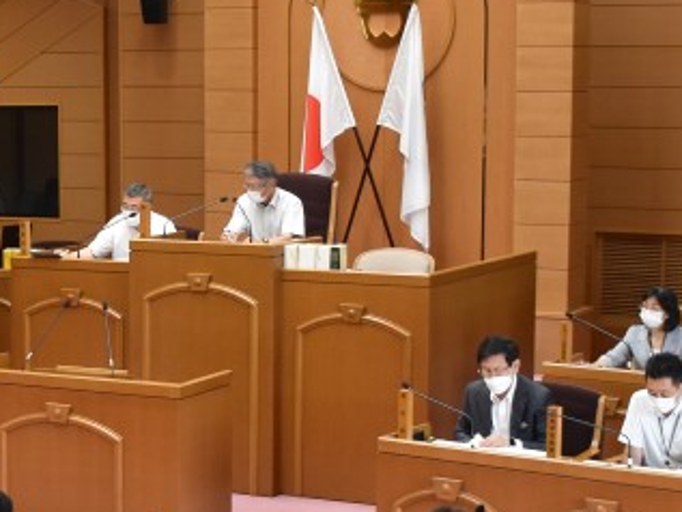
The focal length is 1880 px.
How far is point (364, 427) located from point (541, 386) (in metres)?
1.14

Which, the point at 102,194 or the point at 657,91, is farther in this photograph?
the point at 102,194

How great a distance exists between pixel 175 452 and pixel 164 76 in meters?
6.90

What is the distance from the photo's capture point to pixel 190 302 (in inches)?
351

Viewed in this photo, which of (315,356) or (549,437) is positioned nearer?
(549,437)

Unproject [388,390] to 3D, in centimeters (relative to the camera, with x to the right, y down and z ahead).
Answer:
(21, 62, 871)

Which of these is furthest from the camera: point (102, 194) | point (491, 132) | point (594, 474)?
point (102, 194)

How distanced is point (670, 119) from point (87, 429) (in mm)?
5994

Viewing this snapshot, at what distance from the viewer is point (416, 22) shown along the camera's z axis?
1114 cm

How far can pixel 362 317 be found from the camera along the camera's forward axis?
28.6ft

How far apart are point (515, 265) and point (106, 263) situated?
209 cm

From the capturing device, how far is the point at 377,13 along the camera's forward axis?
11.2 meters

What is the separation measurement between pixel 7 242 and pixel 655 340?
22.4ft

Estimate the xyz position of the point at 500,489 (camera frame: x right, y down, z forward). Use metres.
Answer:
(0.59, 0.87, 7.14)

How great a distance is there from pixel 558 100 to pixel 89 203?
511cm

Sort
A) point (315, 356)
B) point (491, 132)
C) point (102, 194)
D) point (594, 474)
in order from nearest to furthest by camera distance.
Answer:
point (594, 474)
point (315, 356)
point (491, 132)
point (102, 194)

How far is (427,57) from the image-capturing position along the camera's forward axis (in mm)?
11298

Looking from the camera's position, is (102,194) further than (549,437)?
Yes

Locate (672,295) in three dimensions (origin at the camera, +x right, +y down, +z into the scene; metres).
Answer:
(1.54, 0.19, 9.01)

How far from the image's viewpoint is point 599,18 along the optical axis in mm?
12857

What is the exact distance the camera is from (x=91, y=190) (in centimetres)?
1513

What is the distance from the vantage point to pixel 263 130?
39.2ft

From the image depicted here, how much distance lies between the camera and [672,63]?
12.7 meters
